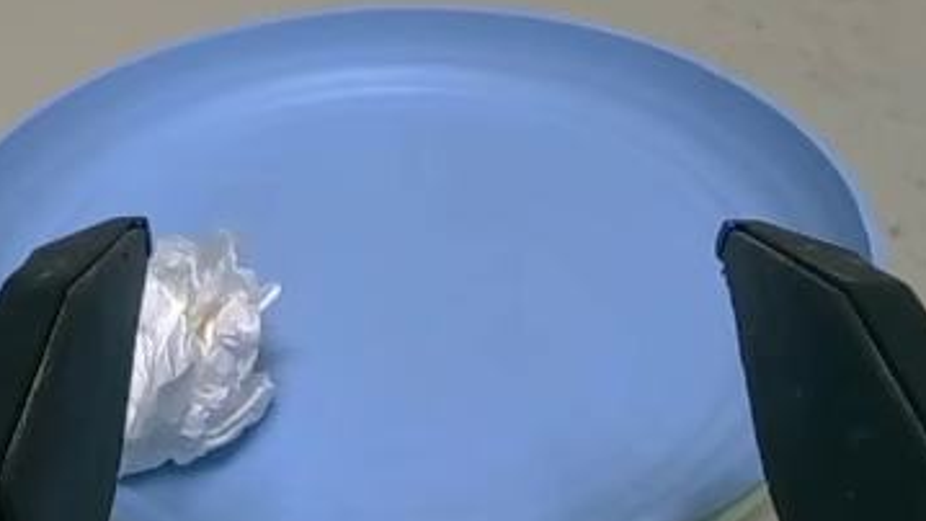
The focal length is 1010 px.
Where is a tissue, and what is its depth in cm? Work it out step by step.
Position in the image: (189, 349)
Edges: (192, 463), (221, 233)
Size in the image = √((221 - 192)² + (463 - 233)²) = 232 px
Physical size ≈ 4.0 cm
Distance from the camera = focal length × physical size / size in the image = 1010 × 4.0 / 232 = 17.4 cm
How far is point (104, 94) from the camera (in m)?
0.263
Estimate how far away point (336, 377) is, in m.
0.198
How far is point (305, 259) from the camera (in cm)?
23.1
